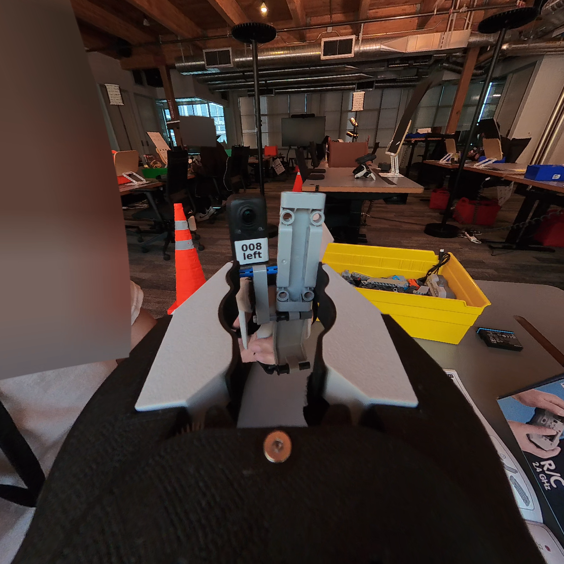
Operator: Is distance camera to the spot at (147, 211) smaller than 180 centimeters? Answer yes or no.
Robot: no
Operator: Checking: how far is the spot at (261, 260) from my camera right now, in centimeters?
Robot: Estimated at 29.2 centimeters.
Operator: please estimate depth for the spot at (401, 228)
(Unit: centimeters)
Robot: 323.6 centimeters or so.
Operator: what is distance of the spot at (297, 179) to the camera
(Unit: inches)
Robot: Around 107.4 inches.
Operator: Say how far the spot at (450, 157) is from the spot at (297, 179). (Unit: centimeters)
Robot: I'd say 276.3 centimeters.
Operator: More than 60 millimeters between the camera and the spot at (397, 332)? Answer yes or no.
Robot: yes
